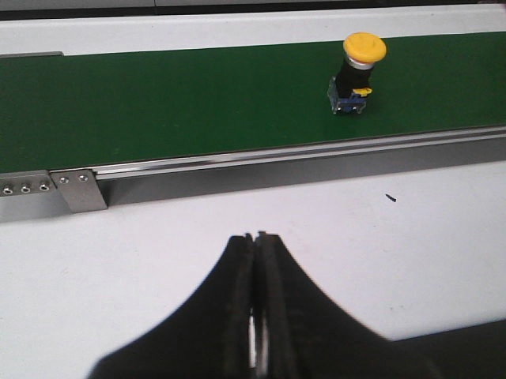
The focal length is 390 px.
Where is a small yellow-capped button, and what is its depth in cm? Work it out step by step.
Pixel: (364, 47)
Edge pixels: (344, 47), (386, 47)
Size in the image = 386 - 344 = 42 px
Actual size: about 3.7 cm
Depth = focal length * actual size / size in the image = 390 * 3.7 / 42 = 34.4 cm
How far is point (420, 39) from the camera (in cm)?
48.1
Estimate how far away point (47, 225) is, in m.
0.38
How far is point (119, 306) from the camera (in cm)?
33.9
